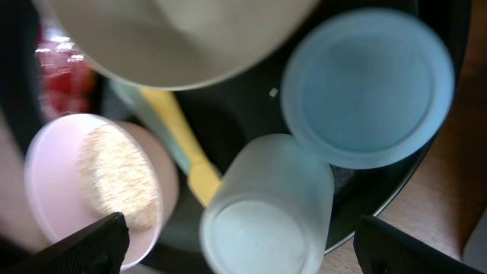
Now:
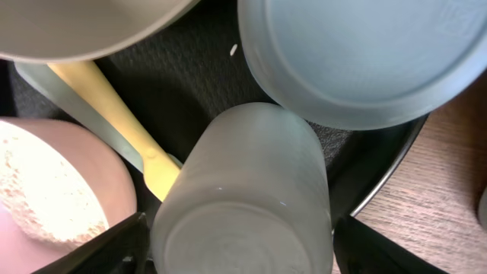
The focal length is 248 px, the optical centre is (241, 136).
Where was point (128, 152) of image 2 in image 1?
[180, 156]
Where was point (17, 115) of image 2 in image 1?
[103, 115]
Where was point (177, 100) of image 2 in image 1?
[225, 123]
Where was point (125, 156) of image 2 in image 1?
[177, 159]
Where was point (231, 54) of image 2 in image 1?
[272, 95]
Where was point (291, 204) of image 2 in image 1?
[300, 209]
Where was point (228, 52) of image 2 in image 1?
[269, 93]
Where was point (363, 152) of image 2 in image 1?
[366, 187]
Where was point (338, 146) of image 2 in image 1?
[346, 179]
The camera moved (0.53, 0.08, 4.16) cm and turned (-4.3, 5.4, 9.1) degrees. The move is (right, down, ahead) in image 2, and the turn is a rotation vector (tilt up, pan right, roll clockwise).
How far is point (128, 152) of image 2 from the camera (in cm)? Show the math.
Same point in image 1: (180, 156)
Lens distortion: small
With the camera's turn undone = (180, 156) rotated by (4.3, -5.4, -9.1) degrees = (158, 149)
Parallax in x = 158 - 128 = 30 px
Pixels from centre = 158 - 241 = -83 px
Depth = (focal length * move right - pixels from centre * move ahead) / parallax = (248 * 0.53 - (-83) * 4.16) / 30 = (131.44 - (-345.28)) / 30 = 476.72 / 30 = 15.9 cm
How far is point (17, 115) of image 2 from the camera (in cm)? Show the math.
Same point in image 1: (103, 115)
Lens distortion: small
With the camera's turn undone = (103, 115) rotated by (4.3, -5.4, -9.1) degrees = (66, 120)
Parallax in x = 66 - 17 = 49 px
Pixels from centre = 66 - 241 = -175 px
Depth = (focal length * move right - pixels from centre * move ahead) / parallax = (248 * 0.53 - (-175) * 4.16) / 49 = (131.44 - (-728)) / 49 = 859.44 / 49 = 17.5 cm
